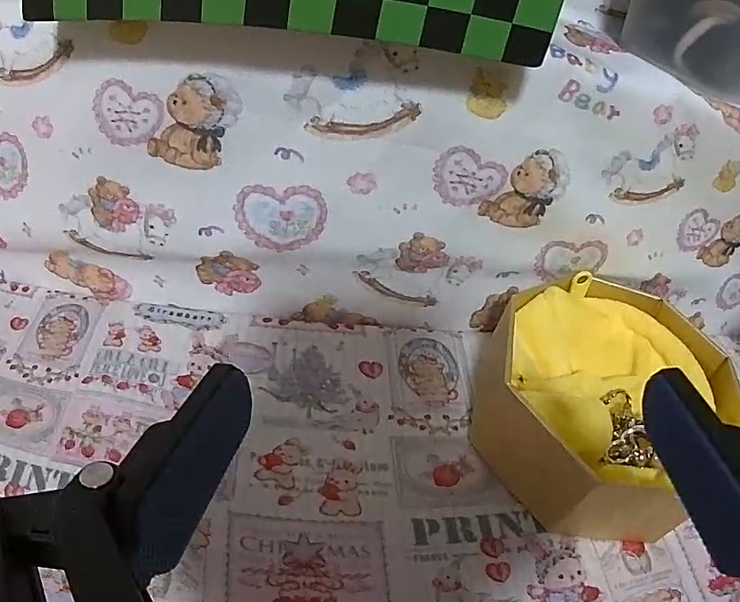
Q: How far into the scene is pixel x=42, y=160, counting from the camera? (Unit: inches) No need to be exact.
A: about 7 in
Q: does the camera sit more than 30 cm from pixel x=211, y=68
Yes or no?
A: no
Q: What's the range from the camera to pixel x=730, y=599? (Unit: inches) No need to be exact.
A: about 5 in
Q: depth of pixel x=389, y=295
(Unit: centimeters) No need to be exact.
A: about 23 cm
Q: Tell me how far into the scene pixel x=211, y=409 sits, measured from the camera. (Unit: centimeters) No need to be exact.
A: about 10 cm
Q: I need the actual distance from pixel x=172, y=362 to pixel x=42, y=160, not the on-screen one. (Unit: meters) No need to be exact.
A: about 0.10 m
